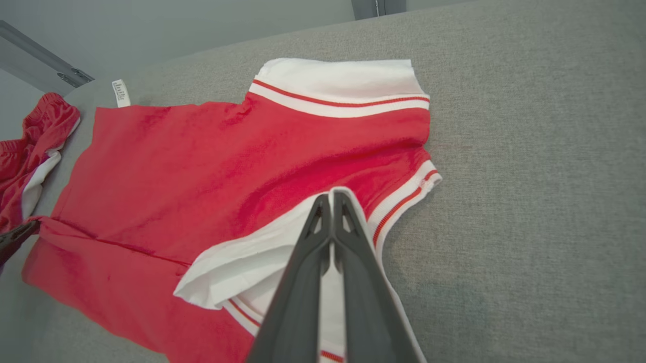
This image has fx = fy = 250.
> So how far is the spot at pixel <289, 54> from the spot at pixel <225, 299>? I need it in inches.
Approximately 10.2 inches.
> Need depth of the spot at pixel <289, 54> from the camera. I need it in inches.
11.3 inches.
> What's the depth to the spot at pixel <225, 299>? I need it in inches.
It's about 5.9 inches away.
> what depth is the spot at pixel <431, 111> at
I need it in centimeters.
20.0 centimeters or so.
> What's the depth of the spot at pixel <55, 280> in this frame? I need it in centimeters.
I'd estimate 23.7 centimeters.
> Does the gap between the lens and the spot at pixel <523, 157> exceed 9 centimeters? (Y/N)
Y
